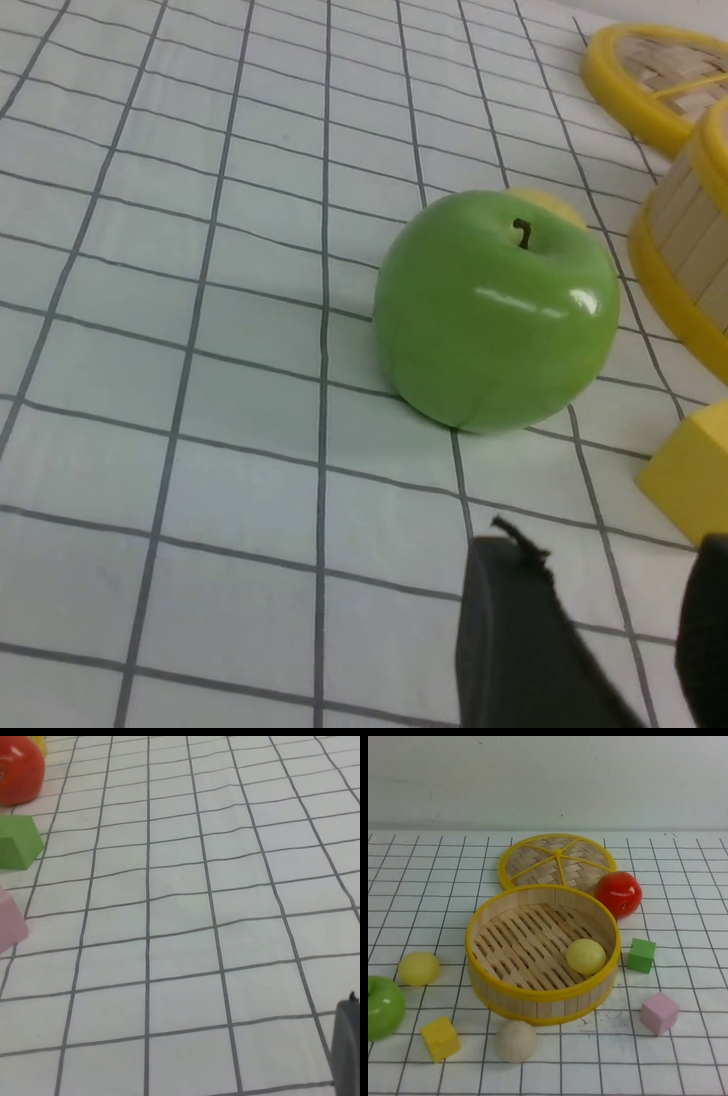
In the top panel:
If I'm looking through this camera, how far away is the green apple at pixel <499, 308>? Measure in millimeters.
Approximately 285 millimeters.
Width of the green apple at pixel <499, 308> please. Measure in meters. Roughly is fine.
Approximately 0.08 meters.
